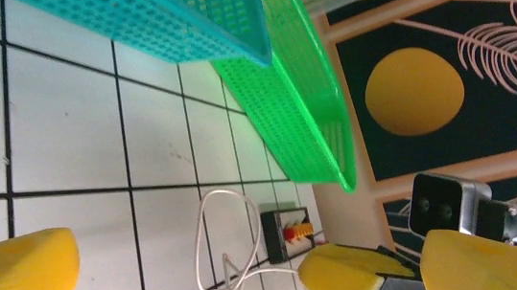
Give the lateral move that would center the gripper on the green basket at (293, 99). right: 59 mm
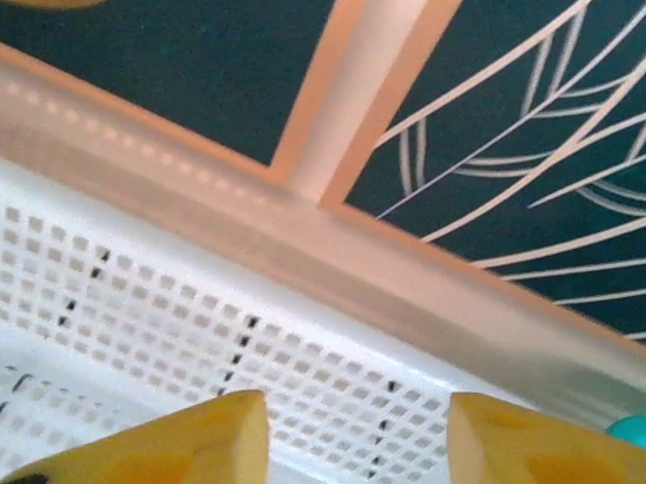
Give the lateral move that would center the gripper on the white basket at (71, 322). left: 144 mm
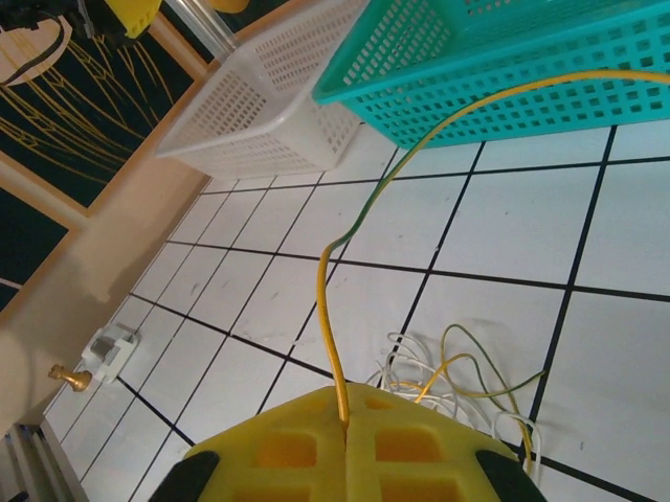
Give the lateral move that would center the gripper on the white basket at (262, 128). left: 75 mm
